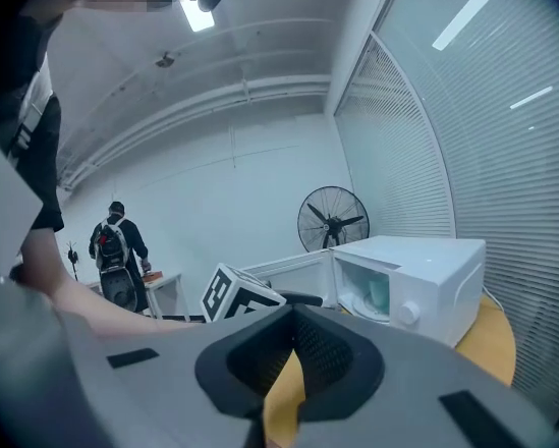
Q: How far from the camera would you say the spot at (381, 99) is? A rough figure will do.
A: 0.8 m
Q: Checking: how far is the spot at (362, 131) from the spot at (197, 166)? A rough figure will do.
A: 2.0 m
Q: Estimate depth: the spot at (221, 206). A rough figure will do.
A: 1.9 m
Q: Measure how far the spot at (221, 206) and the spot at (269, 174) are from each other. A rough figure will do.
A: 0.7 m
